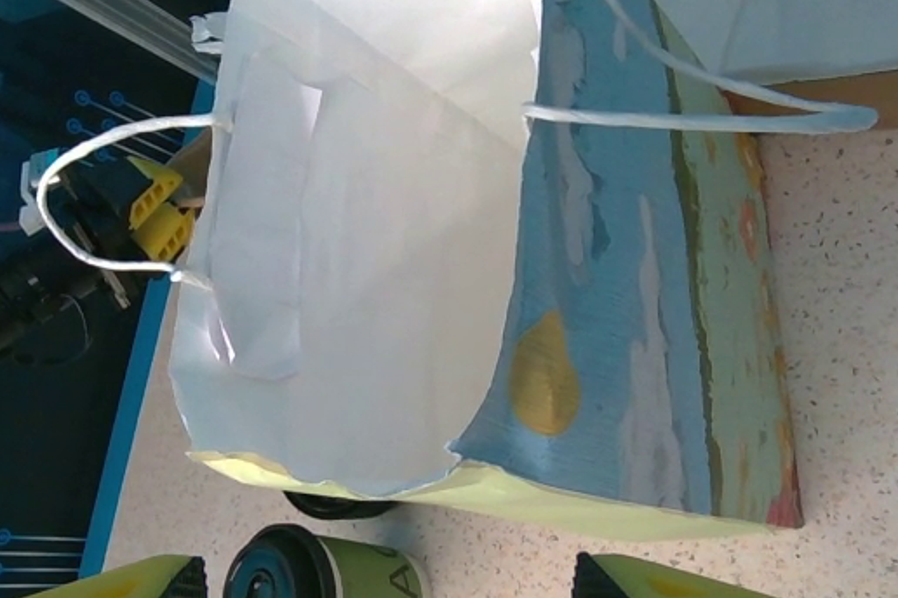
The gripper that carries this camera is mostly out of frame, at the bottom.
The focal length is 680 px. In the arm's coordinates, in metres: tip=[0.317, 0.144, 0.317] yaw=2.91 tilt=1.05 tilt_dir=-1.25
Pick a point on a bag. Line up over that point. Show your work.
Bag: pixel (359, 334)
Going straight down, the gripper lands at: (846, 588)
Error right in the image ≈ -0.124 m
Error up in the image ≈ 0.103 m
Image right, in the arm's axes = (cos(yaw), sin(yaw)) = (cos(2.91), sin(2.91)) = (-0.973, 0.230)
Image up, in the arm's axes = (-sin(yaw), cos(yaw)) = (-0.230, -0.973)
Move = error right · image right + error up · image up = -0.124 · (-0.973, 0.230) + 0.103 · (-0.230, -0.973) = (0.097, -0.129) m
New position = tip + move = (0.317, 0.144) + (0.097, -0.129) = (0.414, 0.015) m
Distance to move = √(0.097² + (-0.129)²) = 0.161 m
Already lined up (within 0.02 m)? 0.161 ≥ 0.02, so no
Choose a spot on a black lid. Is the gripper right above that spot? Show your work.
Black lid: pixel (281, 595)
Going straight down, the gripper lands at: (846, 588)
Error right in the image ≈ -0.250 m
Error up in the image ≈ -0.001 m
Image right, in the arm's axes = (cos(yaw), sin(yaw)) = (cos(2.91), sin(2.91)) = (-0.973, 0.230)
Image up, in the arm's axes = (-sin(yaw), cos(yaw)) = (-0.230, -0.973)
Move = error right · image right + error up · image up = -0.250 · (-0.973, 0.230) + (-0.001) · (-0.230, -0.973) = (0.243, -0.057) m
New position = tip + move = (0.317, 0.144) + (0.243, -0.057) = (0.560, 0.087) m
Distance to move = √(0.243² + (-0.057)²) = 0.250 m
Lined up (within 0.02 m)? 0.250 ≥ 0.02, so no
